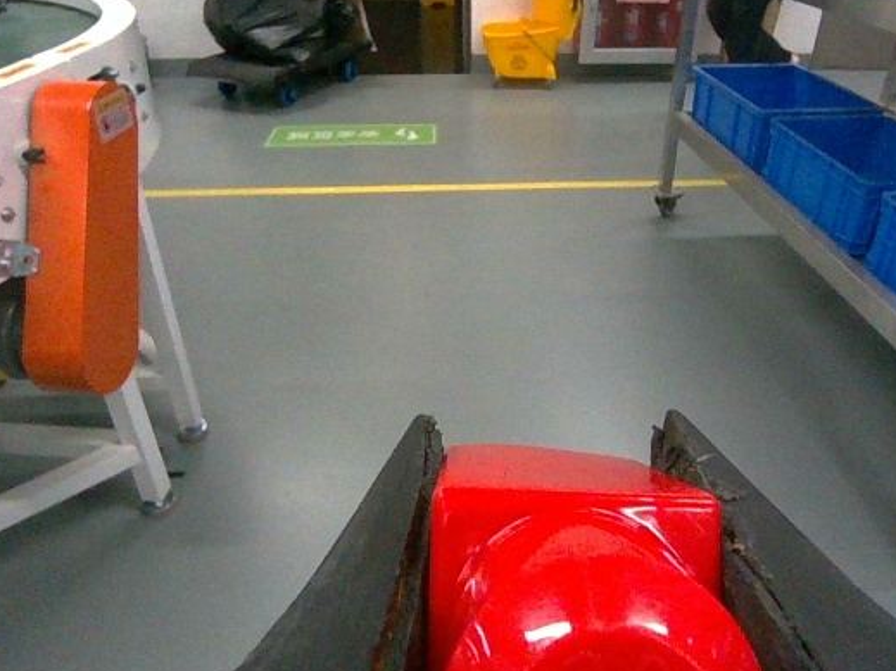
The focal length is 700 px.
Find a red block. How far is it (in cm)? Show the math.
Location: (579, 561)
Edges: (430, 562), (720, 562)
Size in pixels = 720 - 430 = 290 px
Physical size: about 2.9 cm
Distance from the camera = focal length * physical size / size in pixels = 700 * 2.9 / 290 = 7.0 cm
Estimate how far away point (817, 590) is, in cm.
6.7
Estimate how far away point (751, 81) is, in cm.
218.0
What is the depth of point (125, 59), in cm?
122.0
